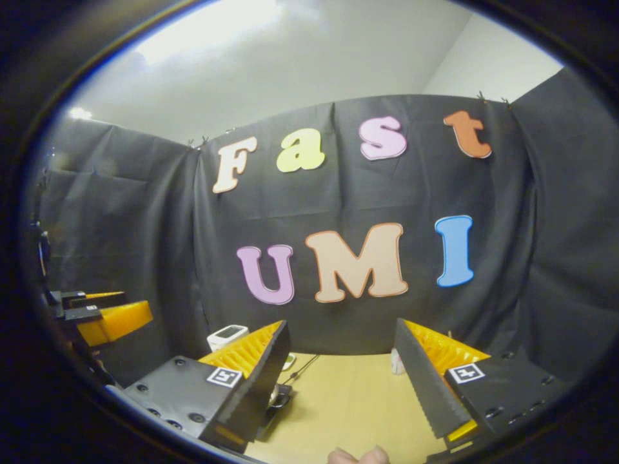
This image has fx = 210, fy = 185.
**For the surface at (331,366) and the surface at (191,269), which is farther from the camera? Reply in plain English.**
That would be the surface at (191,269).

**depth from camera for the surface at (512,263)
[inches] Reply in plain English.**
About 22.2 inches from the camera.

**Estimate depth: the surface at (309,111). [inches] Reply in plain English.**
About 35.4 inches.

